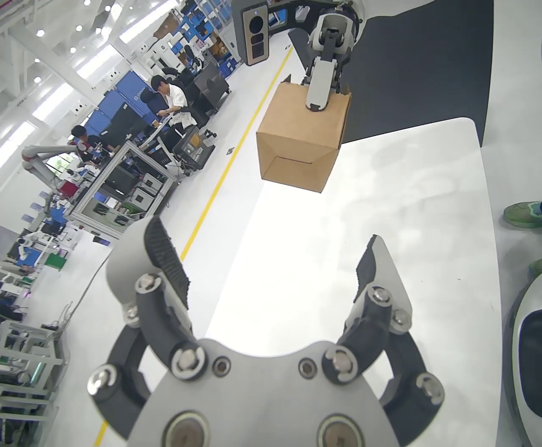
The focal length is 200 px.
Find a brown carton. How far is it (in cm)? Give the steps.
Location: (298, 142)
Endpoints: (259, 126), (340, 144)
Span in the image = sqrt((340 - 259)^2 + (144 - 126)^2) = 83 px
Actual span ≈ 8.4 cm
Distance = focal length * actual span / span in the image = 200 * 8.4 / 83 = 20.2 cm
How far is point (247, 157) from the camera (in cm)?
237.4
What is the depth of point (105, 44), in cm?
488.2
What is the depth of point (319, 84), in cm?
20.1
